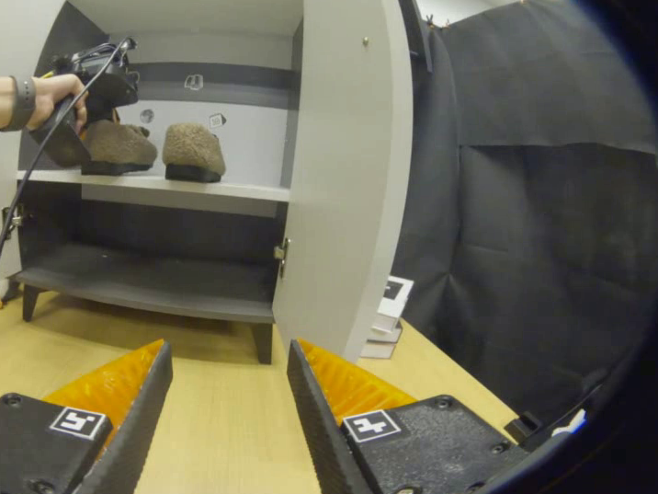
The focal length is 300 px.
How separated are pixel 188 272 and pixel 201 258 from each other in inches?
3.96

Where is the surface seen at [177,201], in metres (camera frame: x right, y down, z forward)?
(-0.326, -0.112, 0.572)

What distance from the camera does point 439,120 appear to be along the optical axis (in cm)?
97.9

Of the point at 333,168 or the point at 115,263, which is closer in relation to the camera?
the point at 333,168

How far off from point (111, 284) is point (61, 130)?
0.956 feet

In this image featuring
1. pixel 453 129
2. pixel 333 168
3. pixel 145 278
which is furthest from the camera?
pixel 453 129

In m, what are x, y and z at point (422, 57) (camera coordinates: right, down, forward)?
(0.460, -0.812, 0.912)

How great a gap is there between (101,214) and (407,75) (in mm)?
687

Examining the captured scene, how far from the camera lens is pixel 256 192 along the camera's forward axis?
37.1cm

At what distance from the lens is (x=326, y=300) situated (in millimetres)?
234

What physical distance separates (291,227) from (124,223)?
44.9 cm

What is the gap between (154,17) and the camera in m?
0.37

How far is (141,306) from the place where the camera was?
13.60 inches

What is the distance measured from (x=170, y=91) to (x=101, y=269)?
47.2 centimetres

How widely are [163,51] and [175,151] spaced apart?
0.47m

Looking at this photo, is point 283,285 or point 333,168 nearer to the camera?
point 333,168

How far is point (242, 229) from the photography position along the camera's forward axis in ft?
2.06

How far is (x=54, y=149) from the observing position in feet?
0.60

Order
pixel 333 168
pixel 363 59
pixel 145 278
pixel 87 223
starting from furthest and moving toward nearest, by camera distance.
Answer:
pixel 87 223 → pixel 145 278 → pixel 333 168 → pixel 363 59

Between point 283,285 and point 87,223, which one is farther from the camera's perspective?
point 87,223

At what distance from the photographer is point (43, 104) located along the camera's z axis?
0.14 metres

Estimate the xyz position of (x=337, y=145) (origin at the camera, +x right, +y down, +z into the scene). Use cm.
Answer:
(1.1, -9.4, 23.4)

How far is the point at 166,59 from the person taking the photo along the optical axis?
18.66 inches
